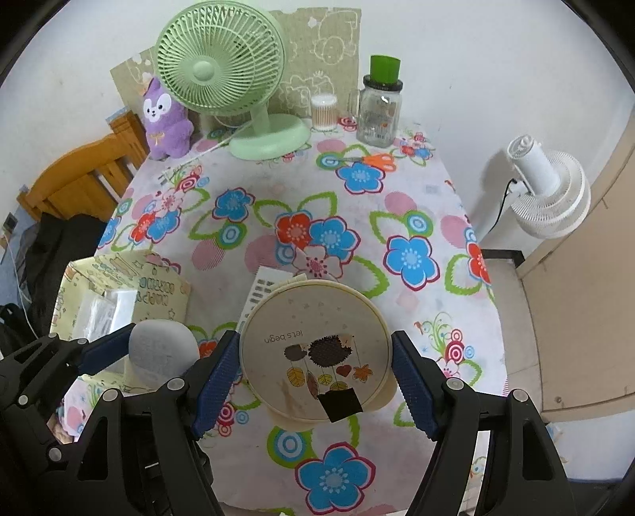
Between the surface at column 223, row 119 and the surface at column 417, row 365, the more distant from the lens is the surface at column 223, row 119.
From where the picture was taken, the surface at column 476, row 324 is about 0.266 m away.
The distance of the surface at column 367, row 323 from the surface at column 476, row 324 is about 0.249 m.
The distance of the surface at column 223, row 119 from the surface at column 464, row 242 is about 0.600 m.
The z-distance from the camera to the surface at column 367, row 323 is 0.109 m.
